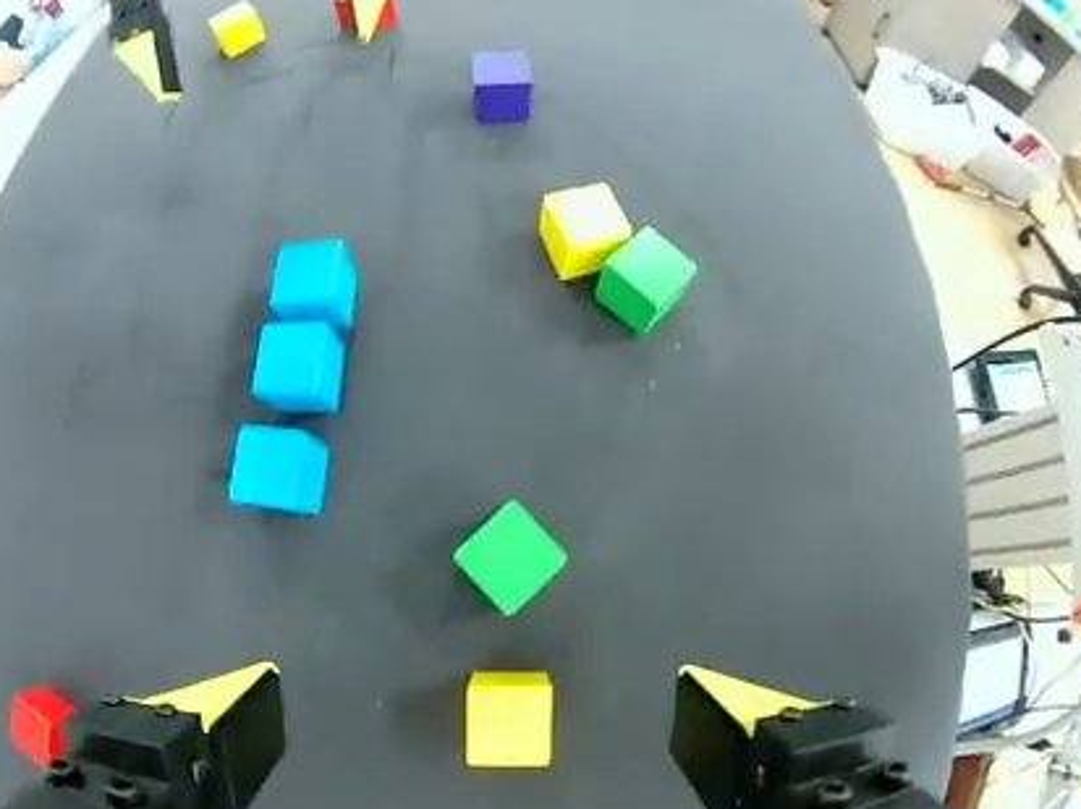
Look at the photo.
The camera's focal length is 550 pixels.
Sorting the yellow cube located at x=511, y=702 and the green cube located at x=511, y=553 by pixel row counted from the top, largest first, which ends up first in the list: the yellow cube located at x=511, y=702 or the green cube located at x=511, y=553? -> the yellow cube
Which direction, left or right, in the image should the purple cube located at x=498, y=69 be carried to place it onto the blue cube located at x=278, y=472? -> left
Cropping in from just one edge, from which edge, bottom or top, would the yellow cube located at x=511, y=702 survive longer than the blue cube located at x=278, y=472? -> top
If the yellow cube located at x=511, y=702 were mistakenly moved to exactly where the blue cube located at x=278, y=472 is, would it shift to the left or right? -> left
